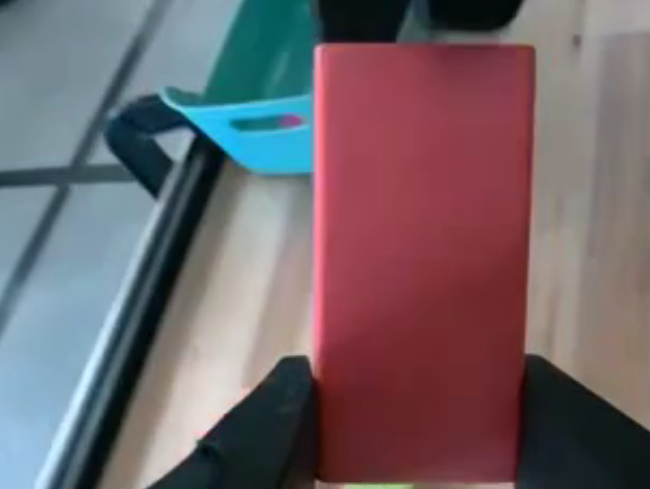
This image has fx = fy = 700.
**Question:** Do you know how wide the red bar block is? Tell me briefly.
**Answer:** Close to 29 millimeters.

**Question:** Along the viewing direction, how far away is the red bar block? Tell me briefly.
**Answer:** The red bar block sits about 94 millimeters away.

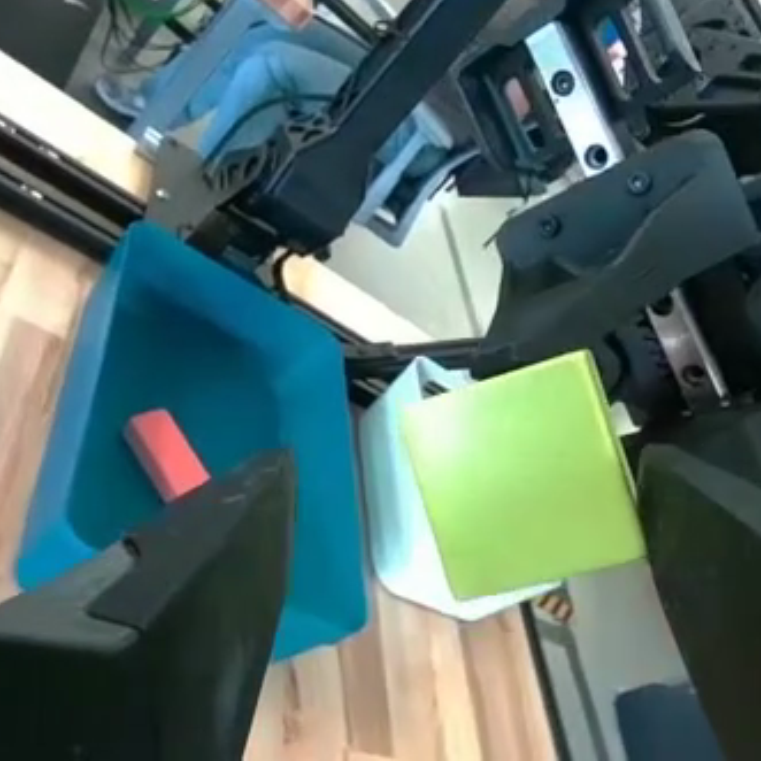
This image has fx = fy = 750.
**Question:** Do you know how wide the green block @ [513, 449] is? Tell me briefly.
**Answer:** Close to 29 millimeters.

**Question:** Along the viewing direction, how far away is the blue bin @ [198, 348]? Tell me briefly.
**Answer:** The blue bin @ [198, 348] sits about 557 millimeters away.

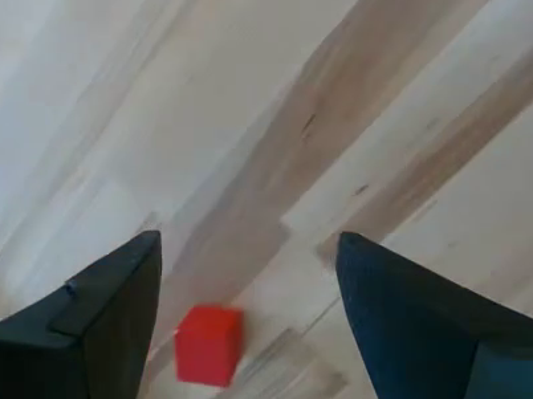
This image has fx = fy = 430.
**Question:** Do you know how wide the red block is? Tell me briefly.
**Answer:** Close to 36 millimeters.

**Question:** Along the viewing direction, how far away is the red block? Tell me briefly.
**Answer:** The red block sits about 216 millimeters away.

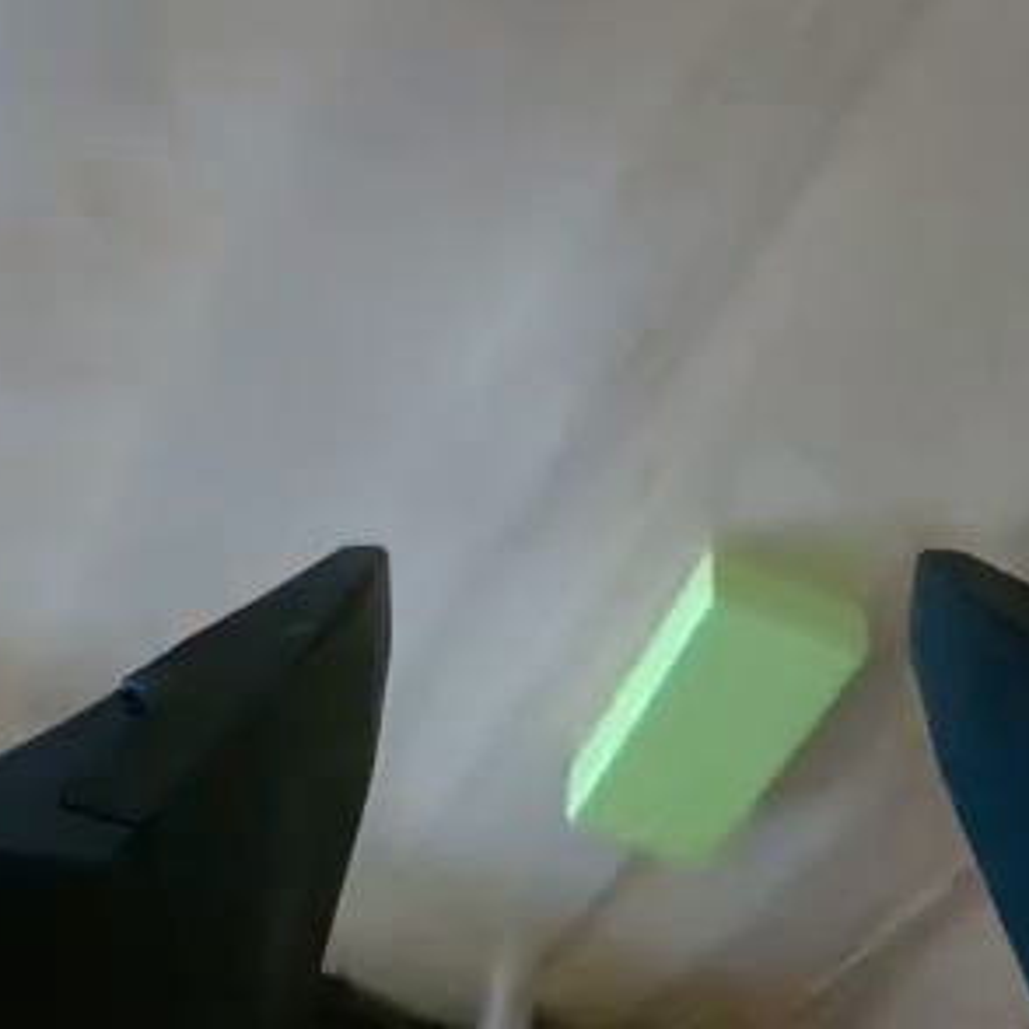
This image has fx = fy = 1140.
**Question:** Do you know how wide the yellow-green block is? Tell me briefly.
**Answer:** Close to 33 millimeters.

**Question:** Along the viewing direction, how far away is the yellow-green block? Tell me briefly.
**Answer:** The yellow-green block sits about 197 millimeters away.

